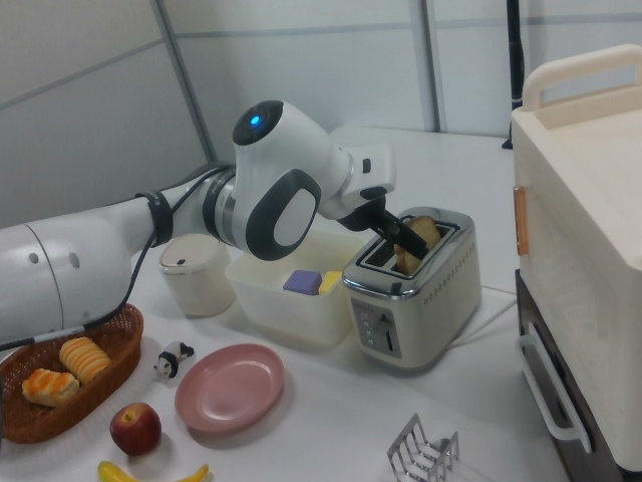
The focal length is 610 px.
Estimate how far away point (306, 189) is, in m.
0.702
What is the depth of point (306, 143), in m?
0.700
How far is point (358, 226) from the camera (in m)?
0.829
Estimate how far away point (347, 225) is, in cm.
83.2
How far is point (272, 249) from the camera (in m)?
0.705
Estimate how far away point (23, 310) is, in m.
0.528
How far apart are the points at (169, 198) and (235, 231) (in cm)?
9.7
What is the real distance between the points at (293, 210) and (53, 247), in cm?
26.1
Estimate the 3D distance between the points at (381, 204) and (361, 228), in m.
0.043
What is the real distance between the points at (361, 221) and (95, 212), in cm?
34.7
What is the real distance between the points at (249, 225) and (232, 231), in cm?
3.3
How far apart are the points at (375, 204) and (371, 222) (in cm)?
2.7
